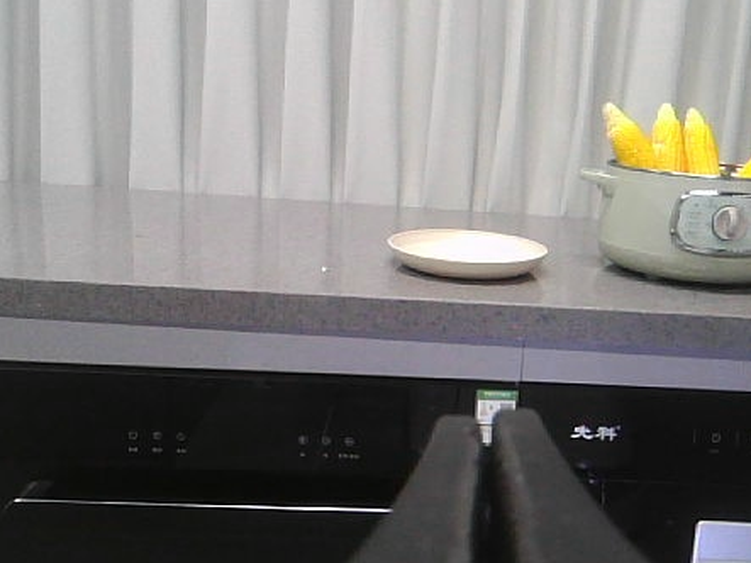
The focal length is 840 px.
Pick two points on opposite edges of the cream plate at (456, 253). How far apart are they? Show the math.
Actual size ≈ 18.4 cm
Edge pixels: (391, 248), (541, 260)
Apparent size = √((541 − 391)² + (260 − 248)²) = 150 px
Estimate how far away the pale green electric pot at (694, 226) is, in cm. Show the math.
Actual size ≈ 12.1 cm
Edge pixels: (690, 281), (699, 174)
Apparent size = √((699 − 690)² + (281 − 174)²) = 107 px
Depth = focal length × actual size / apparent size = 840 × 12.1 / 107 = 95.0 cm
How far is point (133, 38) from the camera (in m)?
1.37
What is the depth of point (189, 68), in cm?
139.9
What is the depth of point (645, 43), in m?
1.41
